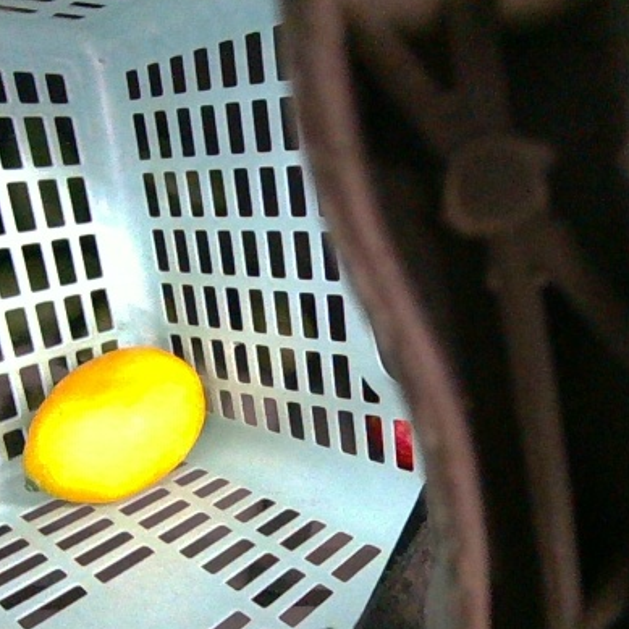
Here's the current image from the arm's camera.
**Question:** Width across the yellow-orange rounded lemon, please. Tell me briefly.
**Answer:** Maybe 8.9 cm.

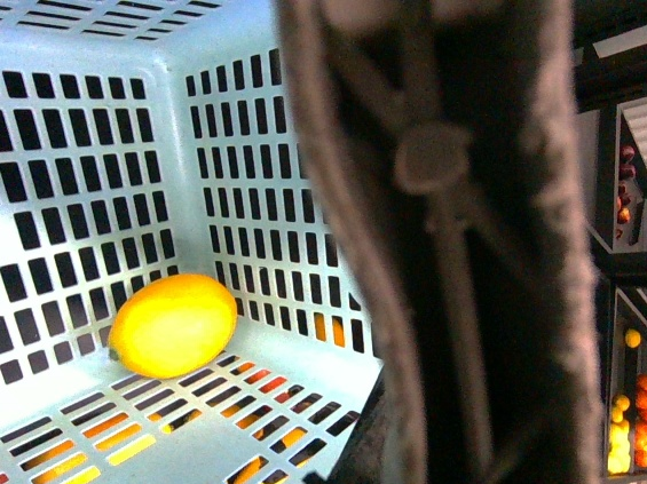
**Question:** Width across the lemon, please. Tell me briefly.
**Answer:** Maybe 7.9 cm.

